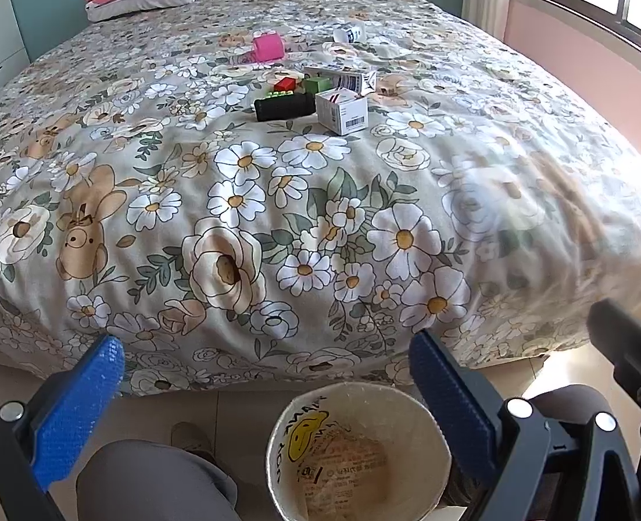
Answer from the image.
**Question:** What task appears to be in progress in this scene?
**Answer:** Someone appears to be using two hand-held grippers to clear small items from the bed, probably into the bin.

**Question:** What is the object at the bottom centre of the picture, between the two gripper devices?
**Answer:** An open bin

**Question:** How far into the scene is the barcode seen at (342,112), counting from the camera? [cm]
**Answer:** 40.6 cm

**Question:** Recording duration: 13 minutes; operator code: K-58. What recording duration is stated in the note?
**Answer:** 13 minutes

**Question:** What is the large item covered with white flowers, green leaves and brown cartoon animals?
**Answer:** It is a bed with a patterned cover.

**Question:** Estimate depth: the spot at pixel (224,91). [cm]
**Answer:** 54.2 cm

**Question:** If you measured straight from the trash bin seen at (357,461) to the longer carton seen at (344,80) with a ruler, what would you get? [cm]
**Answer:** 70.9 cm

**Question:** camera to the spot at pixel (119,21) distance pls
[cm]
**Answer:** 130.7 cm

